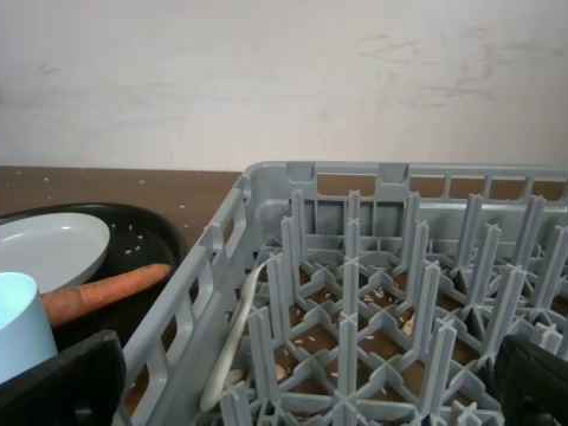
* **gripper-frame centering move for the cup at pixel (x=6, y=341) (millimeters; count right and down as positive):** -181, 96
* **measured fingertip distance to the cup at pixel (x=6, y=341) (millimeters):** 229
